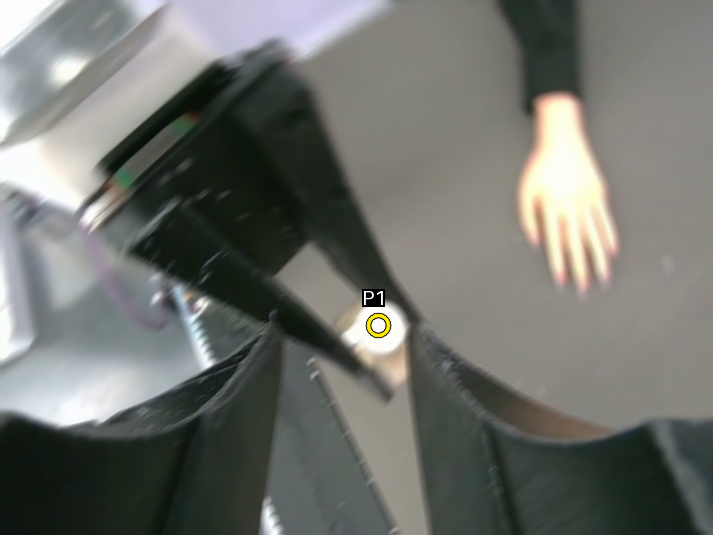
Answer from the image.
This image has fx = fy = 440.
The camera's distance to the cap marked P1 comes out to 6.2 inches.
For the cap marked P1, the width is 0.8 inches.
